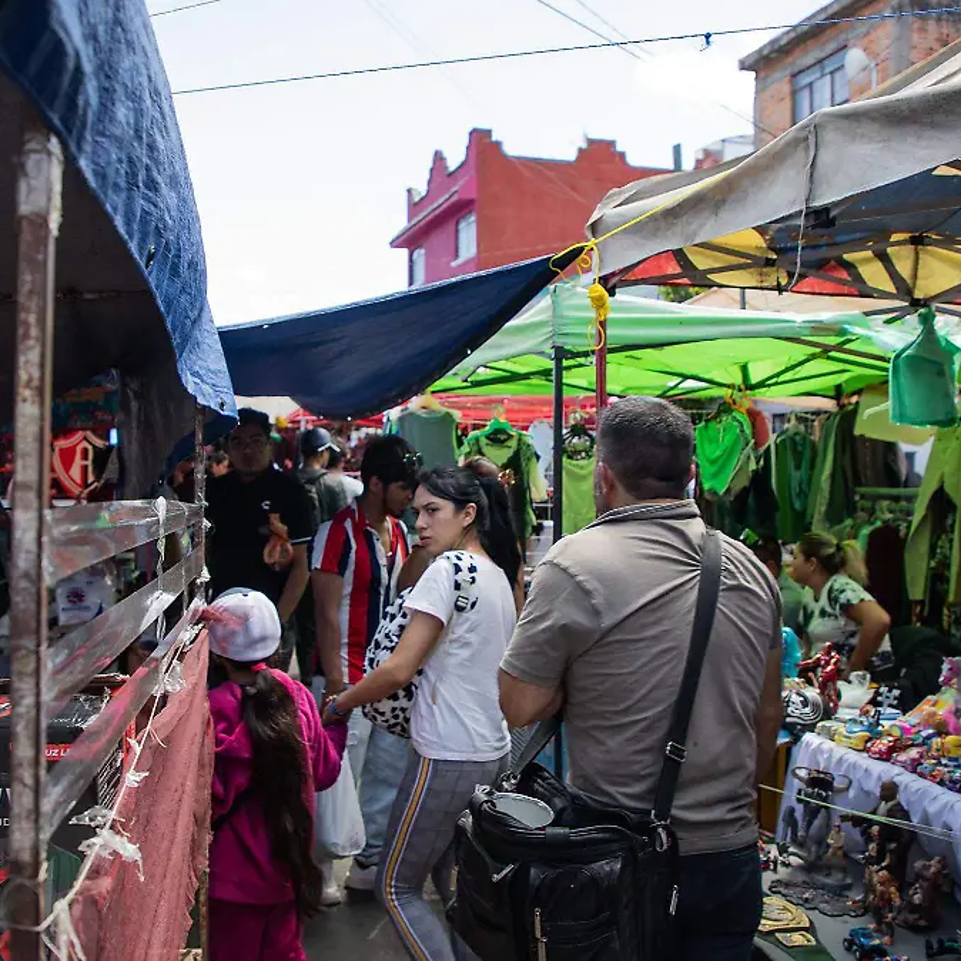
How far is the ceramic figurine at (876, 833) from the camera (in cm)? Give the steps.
Edge pixels: (892, 779), (899, 884)
Physical size ≈ 43.0 cm
Size in pixels = √((899 − 892)² + (884 − 779)²) = 105 px
Focal length ≈ 960 px
Distance = focal length × physical size / size in pixels = 960 × 43.0 / 105 = 393.1 cm
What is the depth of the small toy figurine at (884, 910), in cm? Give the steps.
Edge pixels: (887, 869), (882, 942)
Physical size ≈ 29.2 cm
Size in pixels = √((887 − 882)² + (942 − 869)²) = 73 px
Distance = focal length × physical size / size in pixels = 960 × 29.2 / 73 = 384.0 cm
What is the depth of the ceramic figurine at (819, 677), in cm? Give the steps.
Edge pixels: (832, 644), (832, 713)
Physical size ≈ 37.2 cm
Size in pixels = 713 − 644 = 69 px
Distance = focal length × physical size / size in pixels = 960 × 37.2 / 69 = 517.6 cm
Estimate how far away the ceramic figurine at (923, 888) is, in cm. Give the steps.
Edge pixels: (938, 855), (914, 930)
Physical size ≈ 30.9 cm
Size in pixels = √((938 − 914)² + (930 − 855)²) = 79 px
Distance = focal length × physical size / size in pixels = 960 × 30.9 / 79 = 375.5 cm
